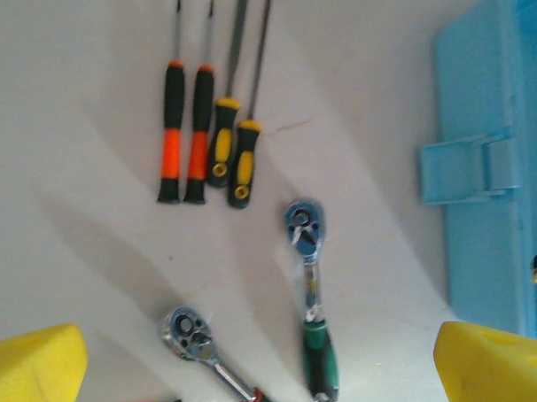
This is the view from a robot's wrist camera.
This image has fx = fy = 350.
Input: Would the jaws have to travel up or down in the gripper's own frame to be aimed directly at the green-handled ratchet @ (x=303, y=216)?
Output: down
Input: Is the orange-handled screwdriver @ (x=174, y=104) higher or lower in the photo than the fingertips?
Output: higher
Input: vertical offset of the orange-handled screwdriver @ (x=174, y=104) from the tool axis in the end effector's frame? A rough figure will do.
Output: up 4 cm
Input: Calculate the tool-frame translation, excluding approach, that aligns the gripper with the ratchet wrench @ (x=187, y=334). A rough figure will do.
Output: left 4 cm, down 9 cm
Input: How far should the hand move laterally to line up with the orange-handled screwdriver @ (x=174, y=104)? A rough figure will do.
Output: left 6 cm
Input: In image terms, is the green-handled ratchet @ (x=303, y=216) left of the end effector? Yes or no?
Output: no
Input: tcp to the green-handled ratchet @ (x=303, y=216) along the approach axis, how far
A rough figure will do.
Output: around 15 cm
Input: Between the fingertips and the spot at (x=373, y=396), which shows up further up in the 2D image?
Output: the fingertips
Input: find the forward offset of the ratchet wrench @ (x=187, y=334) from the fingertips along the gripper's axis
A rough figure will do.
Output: around 9 cm
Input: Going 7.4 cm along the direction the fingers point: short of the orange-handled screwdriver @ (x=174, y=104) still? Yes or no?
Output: yes
